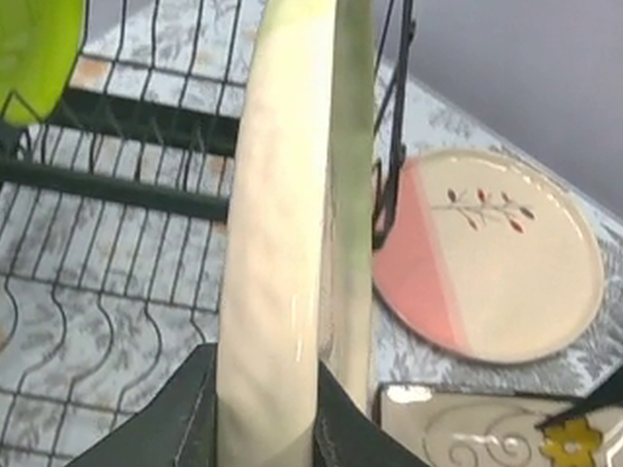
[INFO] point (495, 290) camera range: 63.8 cm
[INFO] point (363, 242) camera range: 28.7 cm
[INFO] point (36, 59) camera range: 42.1 cm
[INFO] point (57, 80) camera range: 43.2 cm
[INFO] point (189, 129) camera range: 63.0 cm
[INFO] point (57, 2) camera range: 43.9 cm
